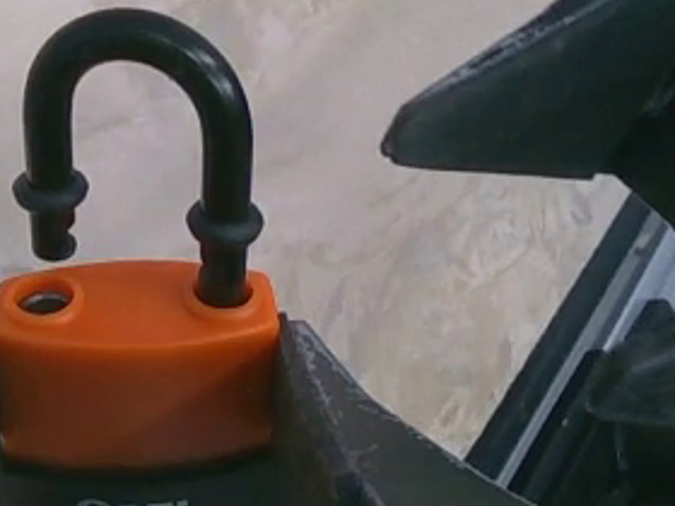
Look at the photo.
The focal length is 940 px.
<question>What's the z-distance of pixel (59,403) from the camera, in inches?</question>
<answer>About 5.1 inches</answer>
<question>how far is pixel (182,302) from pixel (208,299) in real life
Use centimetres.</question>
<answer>About 0.4 centimetres</answer>
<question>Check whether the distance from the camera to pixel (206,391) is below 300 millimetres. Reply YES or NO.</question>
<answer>YES</answer>
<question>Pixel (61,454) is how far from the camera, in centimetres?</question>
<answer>About 13.4 centimetres</answer>
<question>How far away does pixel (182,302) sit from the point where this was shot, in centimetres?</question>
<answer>About 13.6 centimetres</answer>
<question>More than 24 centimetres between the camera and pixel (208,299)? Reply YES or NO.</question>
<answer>NO</answer>
